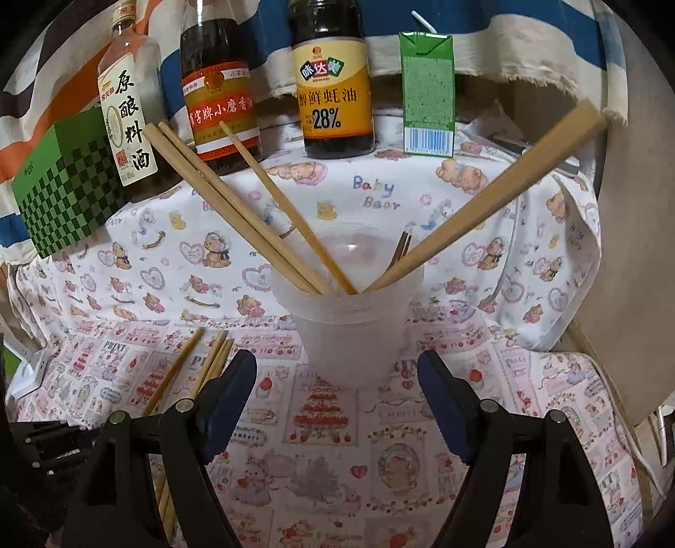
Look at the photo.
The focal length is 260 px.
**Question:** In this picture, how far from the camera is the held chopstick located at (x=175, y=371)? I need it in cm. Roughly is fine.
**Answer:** The depth is 21 centimeters.

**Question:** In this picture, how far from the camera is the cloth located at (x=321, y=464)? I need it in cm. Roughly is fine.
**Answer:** The depth is 15 centimeters.

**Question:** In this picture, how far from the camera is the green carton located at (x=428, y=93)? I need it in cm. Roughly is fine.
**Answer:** The depth is 15 centimeters.

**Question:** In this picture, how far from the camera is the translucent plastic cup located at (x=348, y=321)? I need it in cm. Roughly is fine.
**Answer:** The depth is 13 centimeters.

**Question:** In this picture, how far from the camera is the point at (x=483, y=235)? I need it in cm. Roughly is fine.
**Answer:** The depth is 21 centimeters.

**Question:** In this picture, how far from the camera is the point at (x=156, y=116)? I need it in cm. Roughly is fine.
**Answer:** The depth is 17 centimeters.

